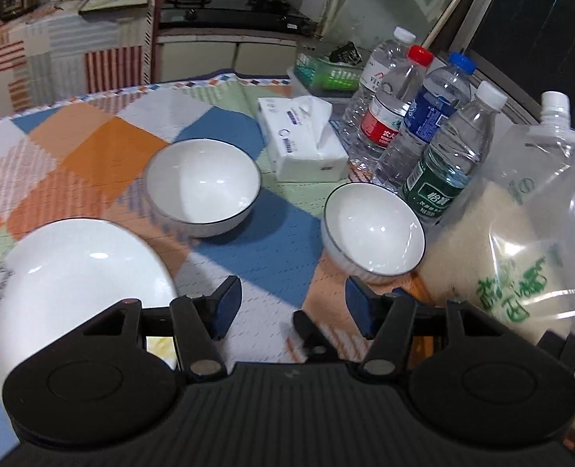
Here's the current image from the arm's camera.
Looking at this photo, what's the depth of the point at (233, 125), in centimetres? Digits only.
43.3
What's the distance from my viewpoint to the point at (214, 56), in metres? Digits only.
1.086
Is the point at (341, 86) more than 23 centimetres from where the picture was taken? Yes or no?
Yes
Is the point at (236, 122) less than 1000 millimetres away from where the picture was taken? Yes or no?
Yes
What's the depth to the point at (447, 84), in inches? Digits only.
10.5
